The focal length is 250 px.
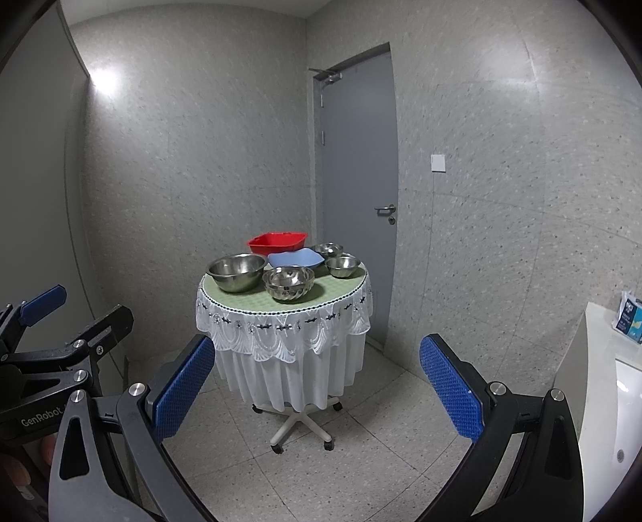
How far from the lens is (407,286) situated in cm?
138.9

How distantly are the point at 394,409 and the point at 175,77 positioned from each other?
8.092 feet

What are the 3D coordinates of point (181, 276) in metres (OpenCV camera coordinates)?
(-0.972, 0.110, 1.534)

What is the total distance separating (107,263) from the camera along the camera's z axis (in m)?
1.20

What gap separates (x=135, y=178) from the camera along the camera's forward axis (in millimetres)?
1184

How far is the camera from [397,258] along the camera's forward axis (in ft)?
4.68

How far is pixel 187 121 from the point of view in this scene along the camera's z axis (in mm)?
1261

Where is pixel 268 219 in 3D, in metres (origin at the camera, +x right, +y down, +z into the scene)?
(-0.388, -0.310, 1.801)

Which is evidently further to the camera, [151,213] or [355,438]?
[151,213]

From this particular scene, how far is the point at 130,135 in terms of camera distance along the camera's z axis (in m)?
1.07

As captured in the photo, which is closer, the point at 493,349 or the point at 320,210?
the point at 493,349

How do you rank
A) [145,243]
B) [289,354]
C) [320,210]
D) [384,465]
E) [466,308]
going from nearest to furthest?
[289,354], [384,465], [466,308], [145,243], [320,210]

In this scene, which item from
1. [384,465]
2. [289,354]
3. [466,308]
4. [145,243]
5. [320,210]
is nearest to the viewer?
[289,354]

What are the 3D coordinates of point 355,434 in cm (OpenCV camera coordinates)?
(18.0, 87.7, 102.8)

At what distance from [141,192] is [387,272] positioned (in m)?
1.67

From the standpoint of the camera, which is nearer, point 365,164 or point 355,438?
point 355,438

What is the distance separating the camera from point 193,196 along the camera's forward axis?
1447mm

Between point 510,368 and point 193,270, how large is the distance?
199.5cm

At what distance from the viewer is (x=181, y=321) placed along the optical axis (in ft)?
5.27

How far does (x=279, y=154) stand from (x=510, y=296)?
5.607 ft

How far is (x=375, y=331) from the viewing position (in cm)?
172.7

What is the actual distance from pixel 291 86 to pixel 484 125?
4.731ft

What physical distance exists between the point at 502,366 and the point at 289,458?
3.634 feet
